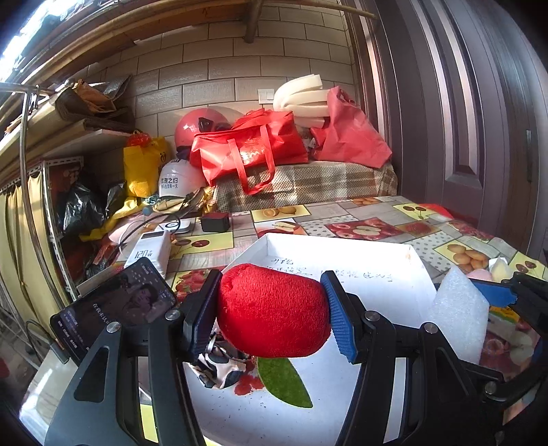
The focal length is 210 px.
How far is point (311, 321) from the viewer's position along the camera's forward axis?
0.085 meters

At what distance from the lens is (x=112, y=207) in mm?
679

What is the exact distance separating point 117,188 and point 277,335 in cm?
90.1

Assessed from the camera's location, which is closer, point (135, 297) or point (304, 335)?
point (304, 335)

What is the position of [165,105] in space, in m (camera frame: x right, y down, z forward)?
(-0.532, -0.605, 0.850)

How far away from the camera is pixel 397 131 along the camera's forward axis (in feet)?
2.374

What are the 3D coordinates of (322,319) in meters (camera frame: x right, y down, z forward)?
(0.024, 0.043, 0.088)

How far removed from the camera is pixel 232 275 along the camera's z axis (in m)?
0.098

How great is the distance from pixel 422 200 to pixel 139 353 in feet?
3.547

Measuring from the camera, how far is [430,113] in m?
0.653

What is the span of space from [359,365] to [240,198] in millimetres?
653

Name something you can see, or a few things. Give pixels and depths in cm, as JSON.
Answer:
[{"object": "phone", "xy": [116, 308], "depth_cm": 16.5}, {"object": "power bank", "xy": [150, 252], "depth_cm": 31.2}, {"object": "black-and-white patterned cloth", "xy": [219, 363], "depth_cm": 12.8}, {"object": "red plush ball", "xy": [274, 329], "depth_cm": 8.2}, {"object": "white tray", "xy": [342, 243], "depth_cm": 31.2}]

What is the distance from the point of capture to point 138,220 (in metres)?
0.693

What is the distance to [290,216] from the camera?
21.85 inches

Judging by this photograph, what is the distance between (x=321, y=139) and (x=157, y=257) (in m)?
0.764

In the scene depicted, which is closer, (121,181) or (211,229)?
(211,229)

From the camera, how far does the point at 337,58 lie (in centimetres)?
89.1

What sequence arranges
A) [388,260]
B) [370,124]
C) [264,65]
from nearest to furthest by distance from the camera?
[388,260] < [370,124] < [264,65]
